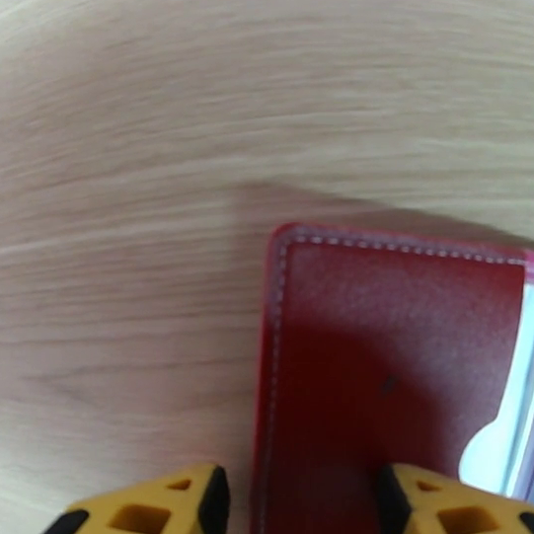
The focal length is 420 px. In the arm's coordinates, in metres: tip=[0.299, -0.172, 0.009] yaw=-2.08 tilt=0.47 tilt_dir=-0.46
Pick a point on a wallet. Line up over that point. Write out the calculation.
Wallet: pixel (522, 374)
Where the gripper would land: (308, 480)
Gap right in the image ~ 0.053 m
Gap up in the image ~ 0.025 m
Image right, in the arm's axes = (cos(yaw), sin(yaw)) = (cos(-2.08), sin(-2.08)) = (-0.487, -0.873)
Image up, in the arm's axes = (-sin(yaw), cos(yaw)) = (0.873, -0.487)
Move = gap right * image right + gap up * image up = 0.053 * (-0.487, -0.873) + 0.025 * (0.873, -0.487) = (-0.004, -0.058) m
Goal = tip + move = (0.299, -0.172) + (-0.004, -0.058) = (0.295, -0.230) m
Distance to move = sqrt((-0.004)**2 + (-0.058)**2) = 0.058 m
Lined up to begin with (within 0.02 m)? 0.058 >= 0.02, so no
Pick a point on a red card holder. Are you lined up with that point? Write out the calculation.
Red card holder: pixel (388, 333)
Where the gripper would land: (308, 480)
Gap right in the image ~ 0.016 m
Gap up in the image ~ 0.037 m
Image right, in the arm's axes = (cos(yaw), sin(yaw)) = (cos(-2.08), sin(-2.08)) = (-0.487, -0.873)
Image up, in the arm's axes = (-sin(yaw), cos(yaw)) = (0.873, -0.487)
Move = gap right * image right + gap up * image up = 0.016 * (-0.487, -0.873) + 0.037 * (0.873, -0.487) = (0.025, -0.032) m
Goal = tip + move = (0.299, -0.172) + (0.025, -0.032) = (0.324, -0.204) m
Distance to move = sqrt(0.025**2 + (-0.032)**2) = 0.041 m
Lined up (within 0.02 m)? 0.041 >= 0.02, so no
